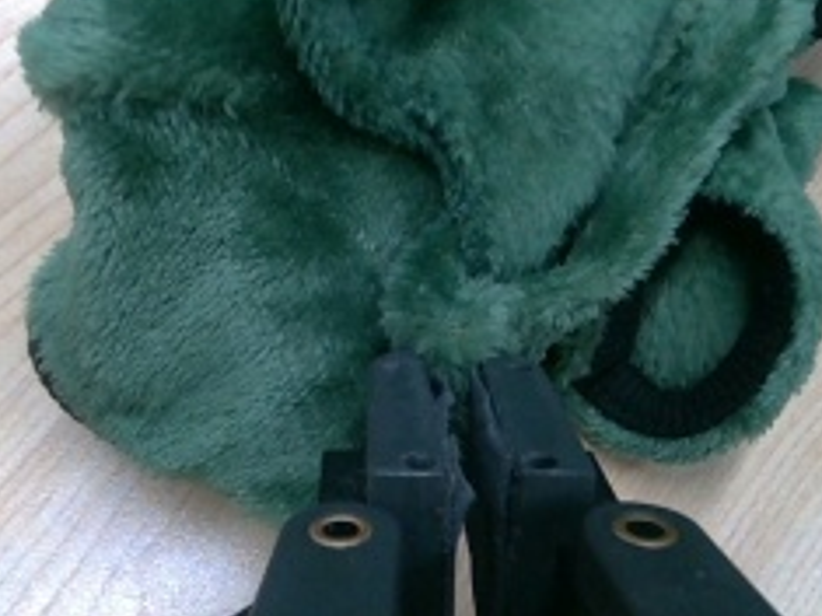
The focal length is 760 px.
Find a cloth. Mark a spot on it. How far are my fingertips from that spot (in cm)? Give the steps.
Where the fingertips would meet: at (435, 418), depth ≈ 11.4 cm
Cloth: at (449, 152), depth ≈ 11.3 cm
Forward = object depth - fingertip depth = 11.3 - 11.4 = -0.1 cm
Right of the fingertips ≈ 0.2 cm
Down from the fingertips ≈ -4.0 cm
Distance = √(forward² + right² + down²) = √((-0.1)² + 0.2² + (-4.0)²) = 4.0 cm
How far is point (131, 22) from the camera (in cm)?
10.2
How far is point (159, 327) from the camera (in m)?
0.108
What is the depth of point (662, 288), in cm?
13.0
